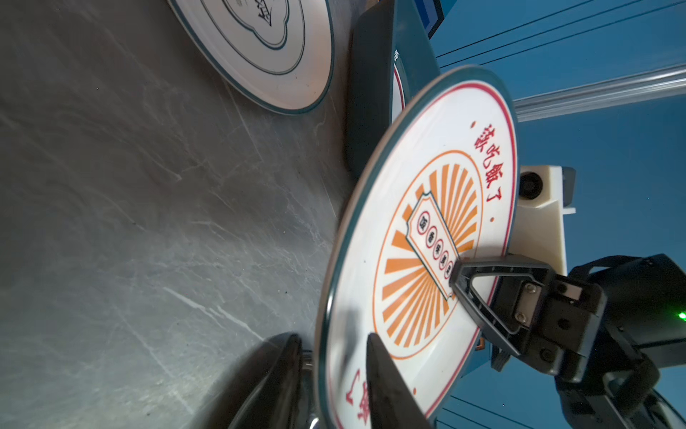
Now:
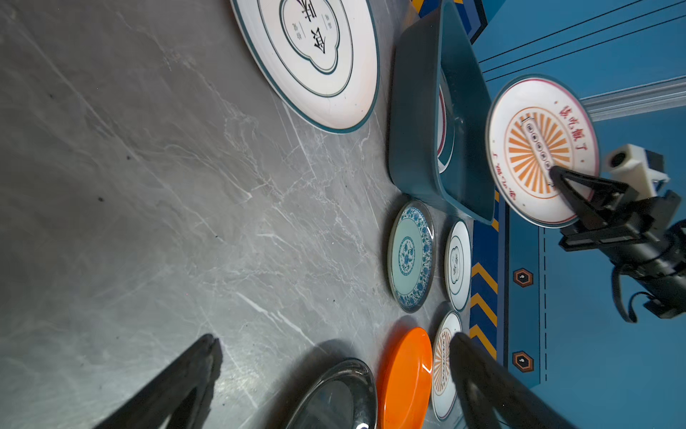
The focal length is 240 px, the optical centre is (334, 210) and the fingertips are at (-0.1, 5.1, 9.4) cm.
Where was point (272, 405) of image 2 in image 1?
[212, 409]
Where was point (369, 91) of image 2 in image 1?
[323, 73]
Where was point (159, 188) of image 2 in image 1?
[49, 164]
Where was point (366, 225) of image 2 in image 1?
[322, 214]
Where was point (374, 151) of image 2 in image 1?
[330, 137]
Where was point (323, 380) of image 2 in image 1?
[272, 376]
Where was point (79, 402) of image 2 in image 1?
out of view
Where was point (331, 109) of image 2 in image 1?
[279, 88]
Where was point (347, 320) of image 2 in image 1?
[301, 311]
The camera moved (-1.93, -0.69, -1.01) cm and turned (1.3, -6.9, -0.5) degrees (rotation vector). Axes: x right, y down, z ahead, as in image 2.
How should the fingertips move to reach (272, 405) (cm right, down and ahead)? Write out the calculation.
Match in image 1: (212, 409)
Lens distortion: small
Without the rotation = (212, 409) rotated by (-1.3, 6.9, 0.5) degrees = (243, 407)
Shift in x = 243 - 272 = -29 px
Pixels from centre = 243 - 334 = -91 px
Depth = (focal length * move right - pixels from centre * move ahead) / shift = (240 * (-1.93) - (-91) * (-1.01)) / (-29) = (-463.2 - 91.91) / (-29) = -555.11 / (-29) = 19.1 cm
Right of the camera: about -4.9 cm
Down from the camera: about 14.5 cm
Offset = (right, down, depth) - fingertips = (-4.9, 14.5, 19.1) - (-0.1, 5.1, 9.4) = (-4.8, 9.4, 9.7) cm
Between the fingers? no
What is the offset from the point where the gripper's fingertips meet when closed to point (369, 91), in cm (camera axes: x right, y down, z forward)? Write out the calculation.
Match in image 1: (323, 73)
Lens distortion: small
Without the rotation = (323, 73) rotated by (-1.3, 6.9, 0.5) degrees = (353, 80)
Shift in x = 353 - 369 = -16 px
Pixels from centre = 353 - 334 = 19 px
Depth = (focal length * move right - pixels from centre * move ahead) / shift = (240 * (-1.93) - 19 * (-1.01)) / (-16) = (-463.2 - (-19.19)) / (-16) = -444.01 / (-16) = 27.8 cm
Right of the camera: about 4.0 cm
Down from the camera: about -12.9 cm
Offset = (right, down, depth) - fingertips = (4.0, -12.9, 27.8) - (-0.1, 5.1, 9.4) = (4.1, -18.0, 18.4) cm
Between the fingers? no
